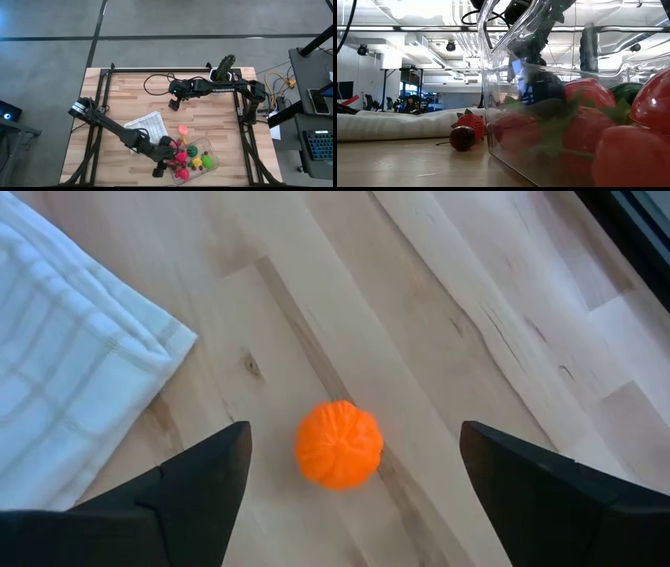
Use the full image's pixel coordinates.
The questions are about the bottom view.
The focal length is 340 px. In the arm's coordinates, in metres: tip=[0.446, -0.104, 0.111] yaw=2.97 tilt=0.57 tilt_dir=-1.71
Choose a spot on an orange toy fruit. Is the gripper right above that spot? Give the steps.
Orange toy fruit: pixel (337, 445)
Where the gripper would land: (356, 441)
Gap right in the picture: about -0.010 m
Gap up in the picture: about -0.002 m
Picture right, in the arm's axes = (cos(yaw), sin(yaw)) = (cos(2.97), sin(2.97)) = (-0.985, 0.171)
Picture up, in the arm's axes = (-sin(yaw), cos(yaw)) = (-0.171, -0.985)
Move = gap right * picture right + gap up * picture up = -0.010 * (-0.985, 0.171) + (-0.002) * (-0.171, -0.985) = (0.010, 0.000) m
New position = tip + move = (0.446, -0.104) + (0.010, 0.000) = (0.456, -0.104) m
Length of the move = sqrt(0.010^2 + 0.000^2) = 0.010 m
Lined up (within 0.02 m)? 0.010 < 0.02, so yes
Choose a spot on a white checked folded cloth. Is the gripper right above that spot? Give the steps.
White checked folded cloth: pixel (73, 370)
Where the gripper would land: (356, 441)
Gap right in the picture: about -0.160 m
Gap up in the picture: about 0.039 m
Picture right, in the arm's axes = (cos(yaw), sin(yaw)) = (cos(2.97), sin(2.97)) = (-0.985, 0.171)
Picture up, in the arm's axes = (-sin(yaw), cos(yaw)) = (-0.171, -0.985)
Move = gap right * picture right + gap up * picture up = -0.160 * (-0.985, 0.171) + 0.039 * (-0.171, -0.985) = (0.151, -0.066) m
New position = tip + move = (0.446, -0.104) + (0.151, -0.066) = (0.597, -0.170) m
Length of the move = sqrt(0.151^2 + (-0.066)^2) = 0.165 m
Lined up (within 0.02 m)? 0.165 >= 0.02, so no
